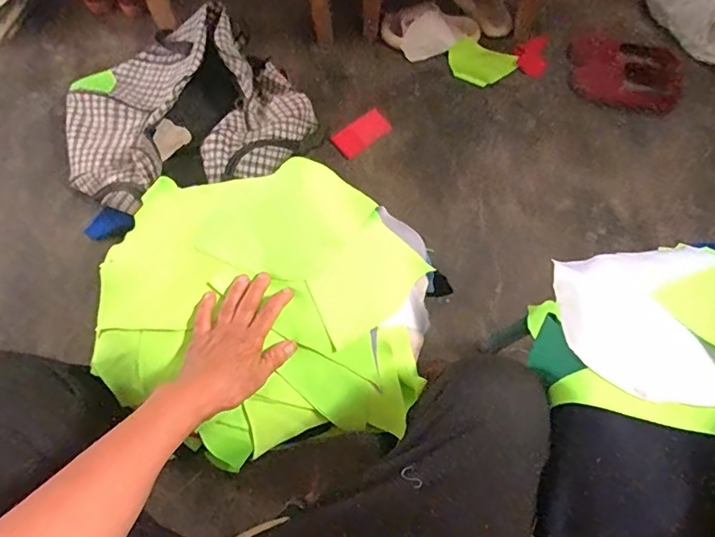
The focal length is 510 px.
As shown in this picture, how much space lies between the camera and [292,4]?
3.657 feet

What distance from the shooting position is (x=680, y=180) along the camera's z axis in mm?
1066

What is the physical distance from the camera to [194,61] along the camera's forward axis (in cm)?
103.5

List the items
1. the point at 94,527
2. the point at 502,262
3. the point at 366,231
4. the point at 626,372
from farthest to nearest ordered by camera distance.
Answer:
the point at 502,262
the point at 366,231
the point at 626,372
the point at 94,527

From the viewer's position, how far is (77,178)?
100.2 centimetres

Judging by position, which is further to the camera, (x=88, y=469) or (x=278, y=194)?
(x=278, y=194)

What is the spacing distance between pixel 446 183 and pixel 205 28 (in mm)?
594

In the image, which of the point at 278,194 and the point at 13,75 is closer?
the point at 278,194

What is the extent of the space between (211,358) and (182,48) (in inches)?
33.15

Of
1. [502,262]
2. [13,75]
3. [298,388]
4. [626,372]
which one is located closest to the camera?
[626,372]

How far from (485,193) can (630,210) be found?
0.295m

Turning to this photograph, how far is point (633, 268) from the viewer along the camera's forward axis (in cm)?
49.1

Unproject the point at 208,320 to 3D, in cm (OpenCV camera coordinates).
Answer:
(-16.2, 5.6, 55.9)

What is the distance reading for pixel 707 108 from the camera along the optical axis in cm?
111.6

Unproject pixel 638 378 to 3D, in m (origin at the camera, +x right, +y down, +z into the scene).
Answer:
(0.246, 0.097, 0.449)

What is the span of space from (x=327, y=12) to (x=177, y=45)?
0.335 m

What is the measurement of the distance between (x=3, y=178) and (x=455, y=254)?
929mm

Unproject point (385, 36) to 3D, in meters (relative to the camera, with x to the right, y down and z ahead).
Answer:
(0.064, -0.533, 1.178)

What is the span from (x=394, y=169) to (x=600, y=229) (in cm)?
43.2

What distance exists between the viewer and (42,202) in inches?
40.19

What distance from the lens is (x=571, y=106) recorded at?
112.6 cm

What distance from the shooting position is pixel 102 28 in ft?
3.759
